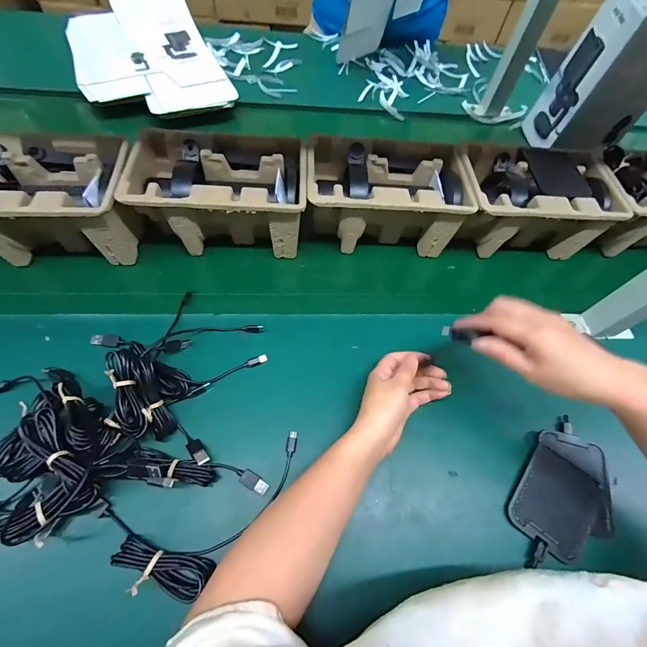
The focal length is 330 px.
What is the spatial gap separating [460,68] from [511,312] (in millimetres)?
861

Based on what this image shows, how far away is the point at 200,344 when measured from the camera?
0.42 m

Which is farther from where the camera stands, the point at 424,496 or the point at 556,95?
the point at 556,95

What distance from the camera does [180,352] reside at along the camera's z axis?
40.4 centimetres

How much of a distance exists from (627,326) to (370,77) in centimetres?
72.6

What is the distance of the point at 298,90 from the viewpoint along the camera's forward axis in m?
0.73

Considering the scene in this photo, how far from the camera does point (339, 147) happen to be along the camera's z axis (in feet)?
1.60

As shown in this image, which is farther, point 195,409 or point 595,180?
point 595,180

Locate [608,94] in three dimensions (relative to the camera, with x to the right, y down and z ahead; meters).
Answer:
(0.498, -0.398, 0.579)

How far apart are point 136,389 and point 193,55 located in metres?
0.74

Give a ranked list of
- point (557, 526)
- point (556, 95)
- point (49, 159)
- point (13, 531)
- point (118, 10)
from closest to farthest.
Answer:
point (13, 531)
point (557, 526)
point (49, 159)
point (556, 95)
point (118, 10)

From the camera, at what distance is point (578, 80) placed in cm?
59.1

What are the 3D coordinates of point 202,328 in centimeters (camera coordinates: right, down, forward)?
(-15.5, 0.8, 42.6)

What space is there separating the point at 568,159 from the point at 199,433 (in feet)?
2.12

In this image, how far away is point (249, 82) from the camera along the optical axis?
0.72 metres

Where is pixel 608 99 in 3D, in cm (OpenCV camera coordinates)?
(50.5, -39.5, 58.8)

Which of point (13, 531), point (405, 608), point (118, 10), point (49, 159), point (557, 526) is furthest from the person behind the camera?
point (118, 10)

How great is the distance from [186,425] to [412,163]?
1.596 feet

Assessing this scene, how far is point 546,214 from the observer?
17.40 inches

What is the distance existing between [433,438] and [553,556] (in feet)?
0.51

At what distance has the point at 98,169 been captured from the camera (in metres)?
0.43

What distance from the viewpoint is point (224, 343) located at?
0.43 m
